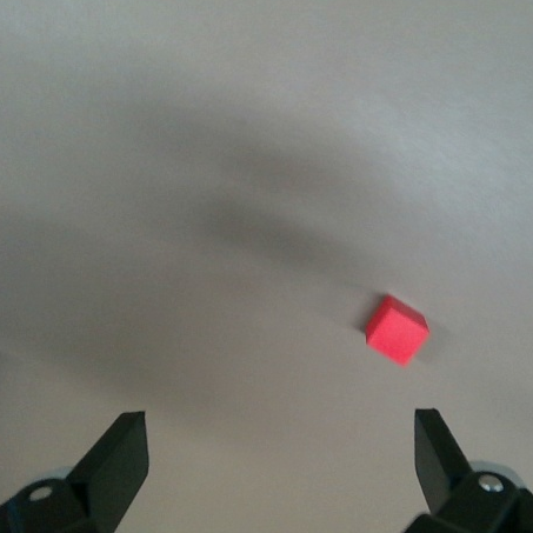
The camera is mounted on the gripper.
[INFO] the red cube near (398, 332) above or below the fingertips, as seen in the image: Above
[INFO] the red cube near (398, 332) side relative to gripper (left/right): Right
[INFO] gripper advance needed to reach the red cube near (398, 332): 18.0 centimeters
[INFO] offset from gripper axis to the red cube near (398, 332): Right: 7.9 centimeters, then down: 2.2 centimeters
